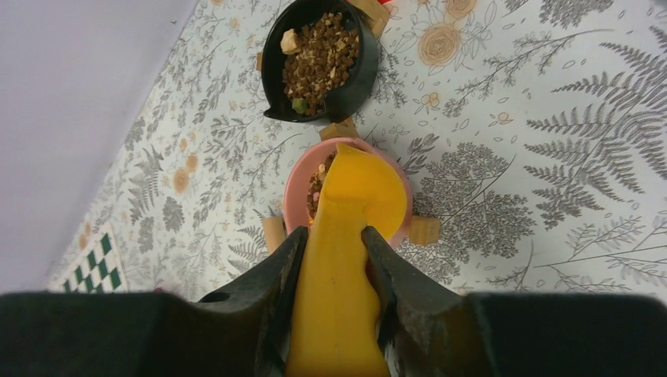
depth at the surface at [3, 211]	63.8 cm
the surface at [57, 221] distance from viewpoint	72.8 cm
estimated depth of the surface at [163, 263]	56.7 cm
depth at the surface at [381, 327]	8.1 cm
the surface at [276, 281] depth value	8.6 cm
depth at the surface at [259, 146]	44.6 cm
the surface at [92, 177] camera range	69.2 cm
